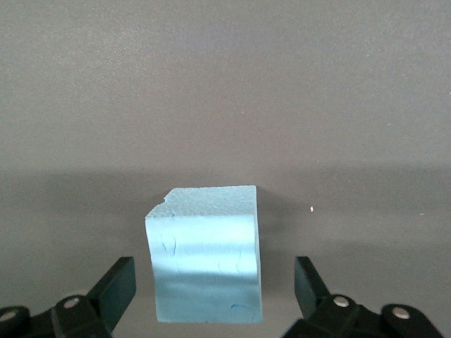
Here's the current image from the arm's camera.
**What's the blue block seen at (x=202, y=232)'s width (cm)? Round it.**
Around 5 cm

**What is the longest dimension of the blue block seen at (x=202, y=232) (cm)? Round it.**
Around 8 cm

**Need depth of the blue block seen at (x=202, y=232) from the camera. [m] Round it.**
Around 0.13 m

